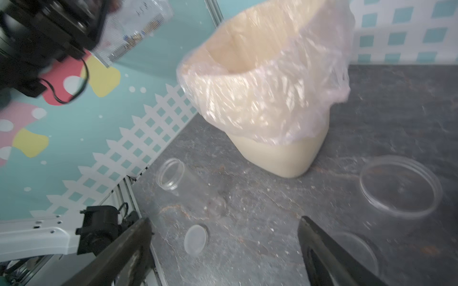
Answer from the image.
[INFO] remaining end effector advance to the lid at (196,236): 17.0 centimetres
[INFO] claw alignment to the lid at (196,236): 6.8 centimetres left, 26.1 centimetres down
